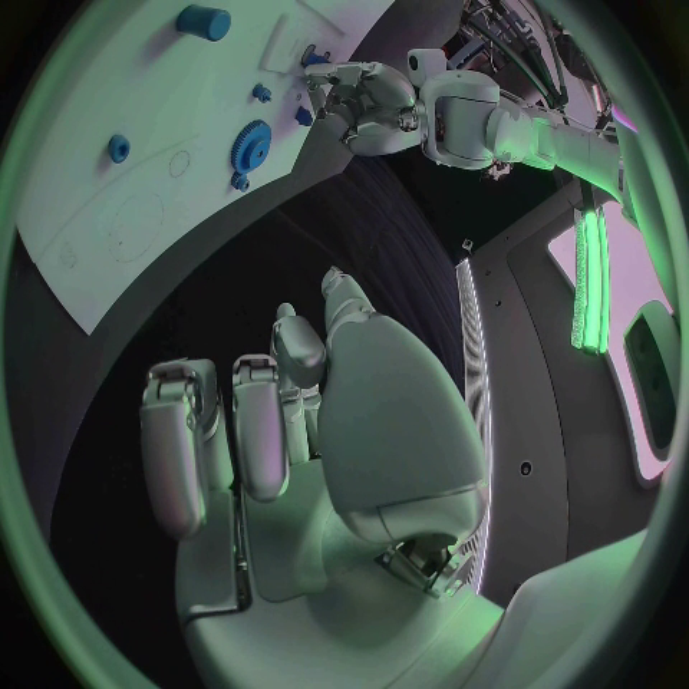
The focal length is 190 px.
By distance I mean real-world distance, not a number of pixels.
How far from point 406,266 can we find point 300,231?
37.14 inches

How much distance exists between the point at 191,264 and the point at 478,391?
1.729 meters

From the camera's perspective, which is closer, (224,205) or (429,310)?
(224,205)

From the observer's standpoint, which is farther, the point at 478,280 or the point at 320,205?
the point at 478,280

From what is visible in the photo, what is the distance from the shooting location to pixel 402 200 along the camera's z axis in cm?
211.0

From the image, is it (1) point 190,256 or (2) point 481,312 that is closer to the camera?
(1) point 190,256

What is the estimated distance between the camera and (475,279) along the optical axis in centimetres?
206.5

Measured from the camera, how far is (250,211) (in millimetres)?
316

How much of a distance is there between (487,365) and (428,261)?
1015mm

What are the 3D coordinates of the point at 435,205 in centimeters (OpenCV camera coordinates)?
(144.1, -164.2, 239.1)

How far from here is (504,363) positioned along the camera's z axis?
119.6 cm

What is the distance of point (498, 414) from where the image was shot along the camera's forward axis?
104.3cm

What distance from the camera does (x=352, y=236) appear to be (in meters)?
1.076

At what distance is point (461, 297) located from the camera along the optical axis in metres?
2.111

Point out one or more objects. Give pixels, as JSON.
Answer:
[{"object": "empty palm", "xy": [389, 416]}]

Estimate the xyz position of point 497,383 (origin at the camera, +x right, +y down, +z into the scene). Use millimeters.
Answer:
(1203, 241, 1168)

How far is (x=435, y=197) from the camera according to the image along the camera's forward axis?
2.330 metres

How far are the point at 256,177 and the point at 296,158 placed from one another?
0.115 meters
